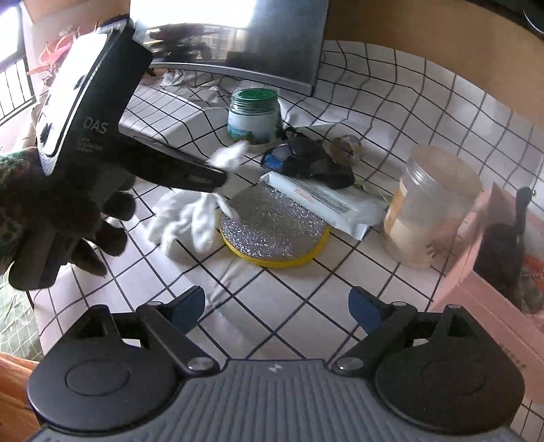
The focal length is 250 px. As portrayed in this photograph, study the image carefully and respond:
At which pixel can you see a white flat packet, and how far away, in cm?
(326, 200), 23.8 cm

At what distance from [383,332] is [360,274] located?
157 mm

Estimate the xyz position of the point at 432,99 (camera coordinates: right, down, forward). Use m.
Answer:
(0.225, -0.192, 0.279)

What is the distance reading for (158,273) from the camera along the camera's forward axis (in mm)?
215

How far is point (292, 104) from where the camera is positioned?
39.3 cm

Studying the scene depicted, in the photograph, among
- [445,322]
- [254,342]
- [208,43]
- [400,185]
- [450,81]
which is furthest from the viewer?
[208,43]

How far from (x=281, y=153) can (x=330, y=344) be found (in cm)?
21.2

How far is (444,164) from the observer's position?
0.578 feet

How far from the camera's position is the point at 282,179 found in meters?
0.26

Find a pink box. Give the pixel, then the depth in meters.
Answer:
(492, 271), 0.144 meters

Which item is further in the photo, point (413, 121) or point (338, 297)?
point (413, 121)

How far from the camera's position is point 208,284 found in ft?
0.69

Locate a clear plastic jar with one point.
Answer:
[428,204]

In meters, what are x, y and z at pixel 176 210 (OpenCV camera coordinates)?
(-0.097, -0.021, 0.234)

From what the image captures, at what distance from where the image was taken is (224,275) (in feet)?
0.71

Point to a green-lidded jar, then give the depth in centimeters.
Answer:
[253,116], 30.9 centimeters

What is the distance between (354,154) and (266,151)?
4.74 inches

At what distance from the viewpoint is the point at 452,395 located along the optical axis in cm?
3.8

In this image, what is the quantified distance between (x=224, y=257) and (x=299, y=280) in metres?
0.07

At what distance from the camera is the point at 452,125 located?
274 mm

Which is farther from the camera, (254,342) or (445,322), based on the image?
(254,342)

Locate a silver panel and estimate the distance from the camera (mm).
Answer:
(237, 51), 341 mm

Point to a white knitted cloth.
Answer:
[190,221]
